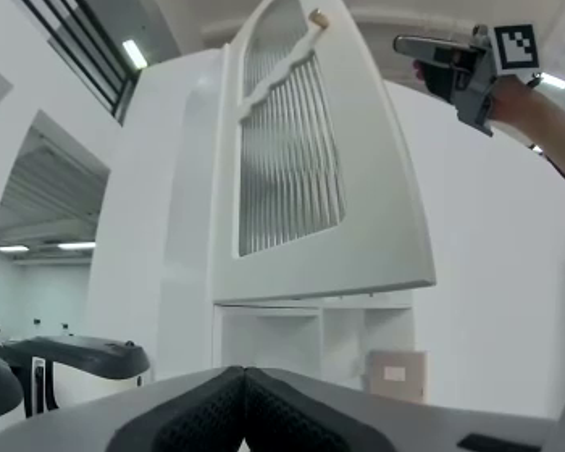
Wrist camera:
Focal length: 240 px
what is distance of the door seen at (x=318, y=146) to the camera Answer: The camera is 26.1 cm from the door seen at (x=318, y=146).
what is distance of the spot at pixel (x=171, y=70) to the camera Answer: The camera is 209.8 cm from the spot at pixel (x=171, y=70).
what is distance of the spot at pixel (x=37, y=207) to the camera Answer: The camera is 235.0 cm from the spot at pixel (x=37, y=207).
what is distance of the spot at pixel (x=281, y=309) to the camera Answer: The camera is 44.9 cm from the spot at pixel (x=281, y=309).
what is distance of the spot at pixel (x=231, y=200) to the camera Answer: The camera is 37.5 cm from the spot at pixel (x=231, y=200).
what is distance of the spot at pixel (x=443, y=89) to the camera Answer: The camera is 32.6 cm from the spot at pixel (x=443, y=89).
